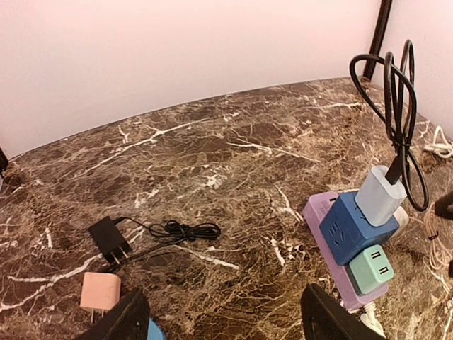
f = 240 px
Always grabbing the rightmost remaining item in view, which of the black adapter located at (110, 242) or the small teal adapter located at (370, 269) gets picked second?
Answer:
The black adapter
If this photo were flipped left to right, would the black adapter located at (110, 242) appear to the right or left of the blue block located at (347, 230)?
Answer:
Right
To nudge the blue block located at (347, 230) with the gripper, which way should the gripper head, left or right, from the camera's view?
Answer:
Right
